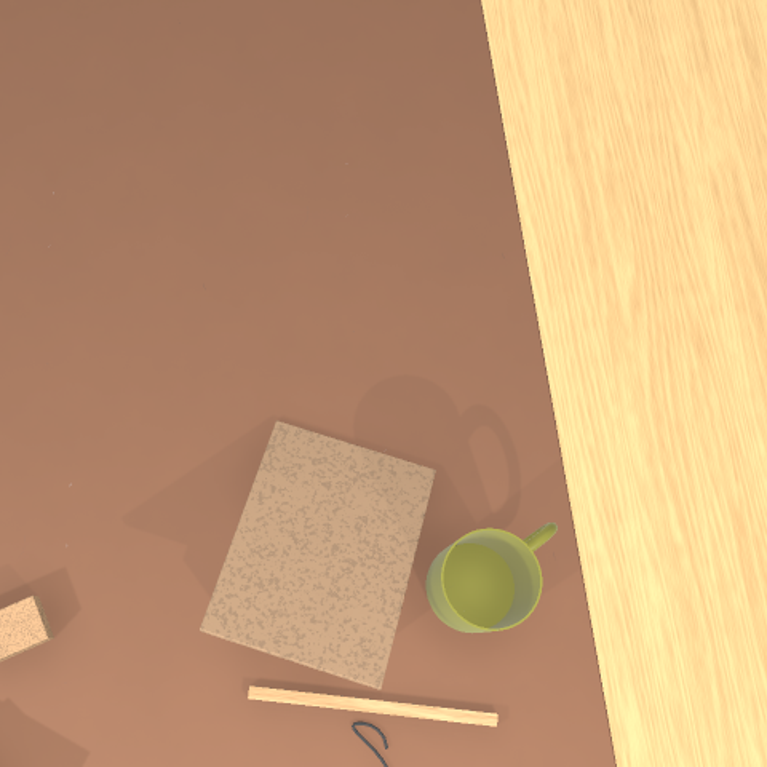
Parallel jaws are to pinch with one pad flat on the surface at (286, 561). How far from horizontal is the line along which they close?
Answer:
69 deg
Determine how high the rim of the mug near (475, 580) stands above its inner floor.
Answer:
10.1cm
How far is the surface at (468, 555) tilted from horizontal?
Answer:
0 deg
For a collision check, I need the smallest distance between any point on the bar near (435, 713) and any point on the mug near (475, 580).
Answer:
6.6cm
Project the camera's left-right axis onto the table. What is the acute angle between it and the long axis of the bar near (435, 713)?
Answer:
5 deg
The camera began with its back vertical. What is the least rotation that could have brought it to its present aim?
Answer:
75 deg
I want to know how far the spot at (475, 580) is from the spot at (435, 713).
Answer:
12.1cm
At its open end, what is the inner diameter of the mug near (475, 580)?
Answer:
7.8cm
